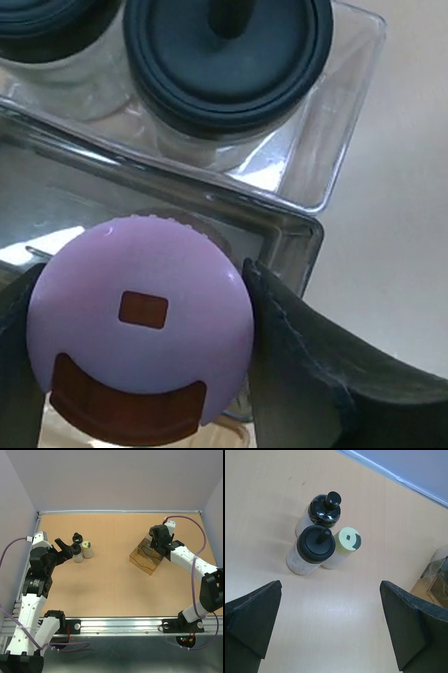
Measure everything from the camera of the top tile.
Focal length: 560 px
Would you mind estimating how wide the pink cap at 142,320 is in centimetres?
4.7 cm
Distance of the pink cap at 142,320 from the lens in centimetres?
11.3 cm
